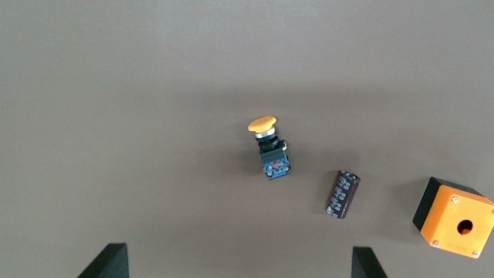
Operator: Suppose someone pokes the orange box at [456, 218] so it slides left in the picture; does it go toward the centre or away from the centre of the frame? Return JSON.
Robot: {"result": "toward the centre"}
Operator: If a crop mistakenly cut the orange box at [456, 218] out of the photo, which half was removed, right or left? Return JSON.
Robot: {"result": "right"}
